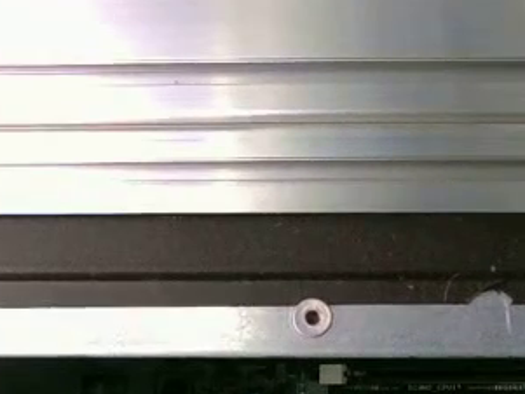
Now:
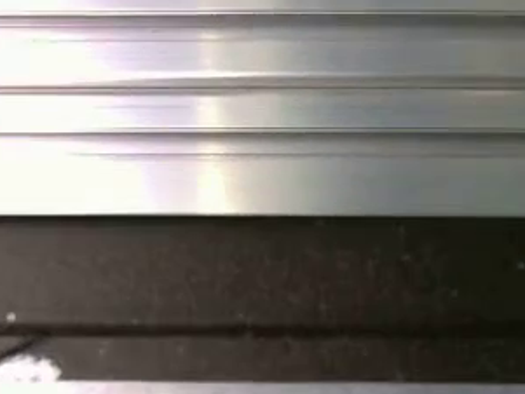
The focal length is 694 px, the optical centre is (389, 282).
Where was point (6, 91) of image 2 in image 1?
[159, 127]
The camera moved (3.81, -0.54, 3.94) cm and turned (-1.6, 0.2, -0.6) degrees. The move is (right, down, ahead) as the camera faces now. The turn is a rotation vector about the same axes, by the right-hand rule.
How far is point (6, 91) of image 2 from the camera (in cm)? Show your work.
In image 1: (159, 127)
Lens distortion: too large to triangulate
Depth ≈ 23.2 cm
